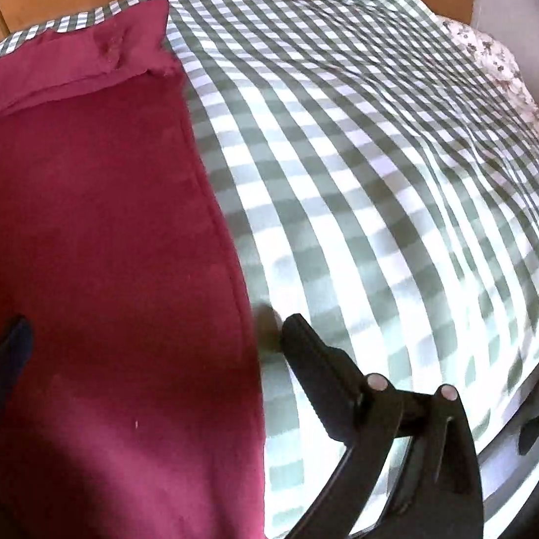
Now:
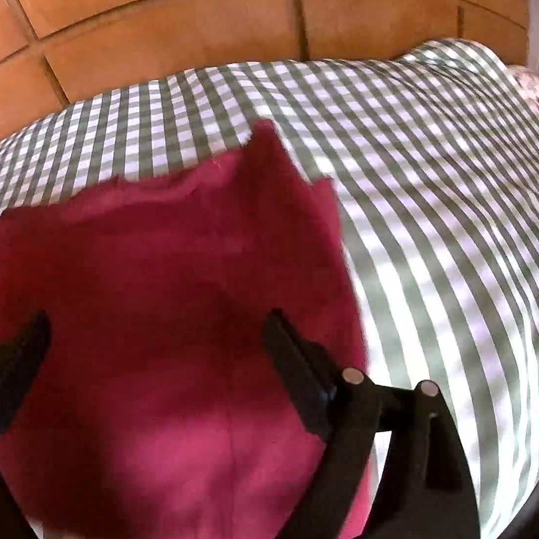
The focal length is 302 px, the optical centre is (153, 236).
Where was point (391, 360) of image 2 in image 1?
[258, 149]
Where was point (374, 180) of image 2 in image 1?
[256, 56]
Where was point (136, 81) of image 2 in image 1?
[69, 13]
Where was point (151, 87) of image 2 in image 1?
[80, 17]
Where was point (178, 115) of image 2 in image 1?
hidden
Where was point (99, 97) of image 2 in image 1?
[35, 27]
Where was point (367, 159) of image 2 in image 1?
[253, 46]
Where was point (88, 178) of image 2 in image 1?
hidden
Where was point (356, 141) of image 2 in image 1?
[247, 36]
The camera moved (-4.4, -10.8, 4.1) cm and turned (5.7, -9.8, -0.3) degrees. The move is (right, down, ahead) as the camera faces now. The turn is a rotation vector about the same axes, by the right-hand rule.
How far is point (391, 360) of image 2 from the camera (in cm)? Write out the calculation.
Same point in image 1: (258, 149)
Lens distortion: too large to triangulate
Estimated depth: about 12.3 cm
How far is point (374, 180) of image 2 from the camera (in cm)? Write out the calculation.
Same point in image 1: (256, 56)
Lens distortion: too large to triangulate
Estimated depth: about 20.9 cm
